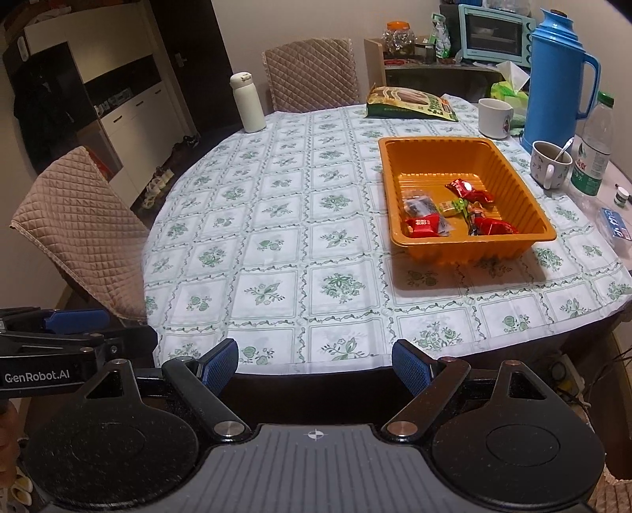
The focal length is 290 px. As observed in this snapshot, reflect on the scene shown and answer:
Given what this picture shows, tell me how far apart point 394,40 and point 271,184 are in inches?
44.62

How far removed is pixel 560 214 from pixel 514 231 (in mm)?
154

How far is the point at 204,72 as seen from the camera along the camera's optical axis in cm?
246.9

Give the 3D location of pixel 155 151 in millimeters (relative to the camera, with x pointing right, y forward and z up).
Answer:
(-1545, 2368, 1172)

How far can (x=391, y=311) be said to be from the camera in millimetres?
323

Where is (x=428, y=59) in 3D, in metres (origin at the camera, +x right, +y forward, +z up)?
(0.502, 0.981, 0.948)

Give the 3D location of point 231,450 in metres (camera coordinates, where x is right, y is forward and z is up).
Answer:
(-0.017, 0.049, -0.035)

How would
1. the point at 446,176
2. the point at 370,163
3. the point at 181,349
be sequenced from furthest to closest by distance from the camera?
the point at 370,163, the point at 446,176, the point at 181,349

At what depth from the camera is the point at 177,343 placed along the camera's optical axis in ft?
1.147

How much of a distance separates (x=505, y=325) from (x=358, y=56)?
157.2cm

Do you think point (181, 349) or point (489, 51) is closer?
point (181, 349)

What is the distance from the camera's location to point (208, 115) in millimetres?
2869

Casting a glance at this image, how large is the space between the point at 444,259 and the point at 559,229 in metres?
0.230

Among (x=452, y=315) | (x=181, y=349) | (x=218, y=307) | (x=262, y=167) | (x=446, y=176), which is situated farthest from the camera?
(x=262, y=167)

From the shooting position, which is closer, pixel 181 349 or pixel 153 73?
pixel 181 349

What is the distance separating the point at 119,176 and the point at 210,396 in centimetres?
255.0

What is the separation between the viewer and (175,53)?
2.262 metres

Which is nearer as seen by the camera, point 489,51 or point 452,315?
point 452,315

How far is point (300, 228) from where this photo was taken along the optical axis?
44.9 cm

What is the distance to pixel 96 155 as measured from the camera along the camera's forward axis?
174.5 cm

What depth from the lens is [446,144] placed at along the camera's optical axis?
445mm

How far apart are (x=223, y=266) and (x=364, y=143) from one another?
40.7 centimetres

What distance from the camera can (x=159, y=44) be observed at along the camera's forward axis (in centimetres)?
210.1
